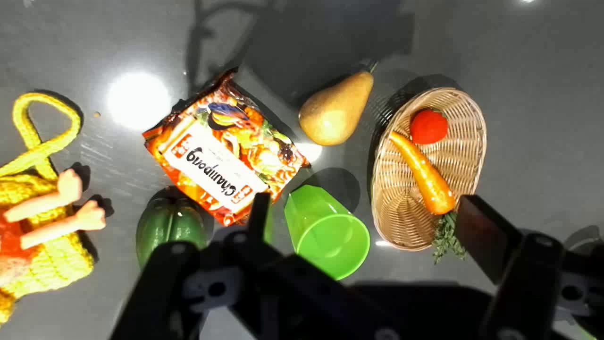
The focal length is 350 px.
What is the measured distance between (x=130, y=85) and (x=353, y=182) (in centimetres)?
30.3

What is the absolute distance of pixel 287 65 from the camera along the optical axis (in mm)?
411

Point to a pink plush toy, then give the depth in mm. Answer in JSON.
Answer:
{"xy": [52, 232], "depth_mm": 367}

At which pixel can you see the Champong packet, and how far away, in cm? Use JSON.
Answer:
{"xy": [221, 160], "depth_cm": 39.1}

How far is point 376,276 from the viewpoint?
563 mm

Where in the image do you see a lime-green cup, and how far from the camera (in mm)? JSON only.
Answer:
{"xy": [311, 210], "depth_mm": 399}

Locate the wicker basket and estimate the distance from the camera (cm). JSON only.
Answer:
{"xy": [462, 149], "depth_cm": 48.3}

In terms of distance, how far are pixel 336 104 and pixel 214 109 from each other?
5.20 inches

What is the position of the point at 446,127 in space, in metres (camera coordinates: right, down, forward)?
(0.189, -0.056, 0.451)

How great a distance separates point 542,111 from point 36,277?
722 mm

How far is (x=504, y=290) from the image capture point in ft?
0.28

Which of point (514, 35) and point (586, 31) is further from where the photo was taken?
point (586, 31)

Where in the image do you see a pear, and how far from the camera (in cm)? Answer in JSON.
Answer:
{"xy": [335, 111], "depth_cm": 38.3}

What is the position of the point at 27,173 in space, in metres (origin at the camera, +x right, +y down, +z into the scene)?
(-0.297, 0.003, 0.375)

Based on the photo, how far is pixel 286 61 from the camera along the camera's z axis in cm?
41.0

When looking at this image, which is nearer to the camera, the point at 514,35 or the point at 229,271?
the point at 229,271

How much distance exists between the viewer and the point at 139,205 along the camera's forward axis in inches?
16.65

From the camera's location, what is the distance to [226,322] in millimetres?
514

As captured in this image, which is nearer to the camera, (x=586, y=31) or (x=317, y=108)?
(x=317, y=108)

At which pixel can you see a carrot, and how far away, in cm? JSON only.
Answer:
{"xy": [422, 174], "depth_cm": 47.0}

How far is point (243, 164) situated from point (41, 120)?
0.21m

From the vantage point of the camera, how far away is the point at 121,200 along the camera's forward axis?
41.5 cm

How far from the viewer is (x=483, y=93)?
498 mm
